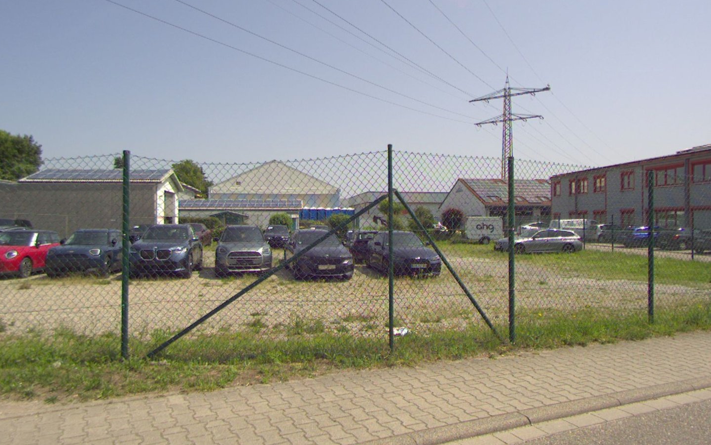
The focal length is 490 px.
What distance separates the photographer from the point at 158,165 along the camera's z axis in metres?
39.6

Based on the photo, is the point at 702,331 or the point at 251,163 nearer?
the point at 702,331

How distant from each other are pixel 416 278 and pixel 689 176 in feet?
130

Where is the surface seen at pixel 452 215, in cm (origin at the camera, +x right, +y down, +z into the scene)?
(765, -54, 3944)

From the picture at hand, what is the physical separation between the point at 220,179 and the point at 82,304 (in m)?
66.5

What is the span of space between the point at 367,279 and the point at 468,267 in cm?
522

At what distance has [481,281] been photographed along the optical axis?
48.1 ft

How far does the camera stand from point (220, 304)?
33.1 ft

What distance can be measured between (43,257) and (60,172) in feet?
85.1

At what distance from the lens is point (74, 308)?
8.97 meters

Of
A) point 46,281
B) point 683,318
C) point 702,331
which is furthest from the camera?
point 46,281

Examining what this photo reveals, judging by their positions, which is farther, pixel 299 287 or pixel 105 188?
pixel 105 188

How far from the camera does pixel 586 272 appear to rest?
18.0 meters

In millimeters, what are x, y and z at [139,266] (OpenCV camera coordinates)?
(-6439, 1256, 14032)

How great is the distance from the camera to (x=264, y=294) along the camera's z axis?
449 inches

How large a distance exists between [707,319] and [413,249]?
9.31 metres

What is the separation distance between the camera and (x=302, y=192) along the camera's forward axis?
75769 millimetres

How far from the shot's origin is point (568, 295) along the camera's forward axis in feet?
40.0

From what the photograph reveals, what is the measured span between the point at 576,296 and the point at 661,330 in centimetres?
586

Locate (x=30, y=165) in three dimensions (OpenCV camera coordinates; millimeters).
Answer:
(-49216, -8289, 70046)

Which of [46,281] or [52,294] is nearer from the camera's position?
[52,294]

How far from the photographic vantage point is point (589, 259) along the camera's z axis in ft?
70.6

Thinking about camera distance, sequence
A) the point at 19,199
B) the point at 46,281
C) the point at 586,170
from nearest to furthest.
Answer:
the point at 46,281 → the point at 19,199 → the point at 586,170
